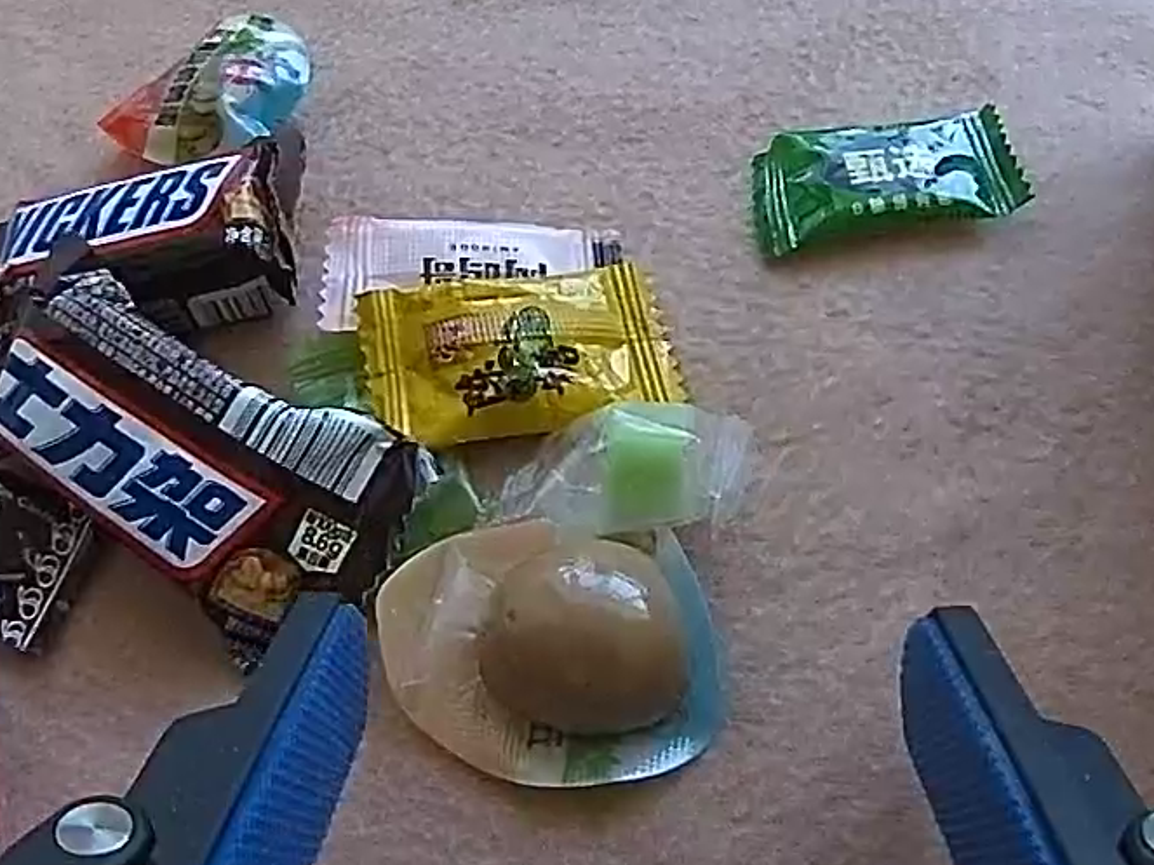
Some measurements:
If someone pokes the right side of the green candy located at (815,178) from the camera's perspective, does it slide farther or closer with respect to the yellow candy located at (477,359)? closer
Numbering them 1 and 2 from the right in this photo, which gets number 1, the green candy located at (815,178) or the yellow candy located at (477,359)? the green candy
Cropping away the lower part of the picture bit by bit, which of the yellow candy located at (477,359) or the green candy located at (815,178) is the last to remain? the green candy
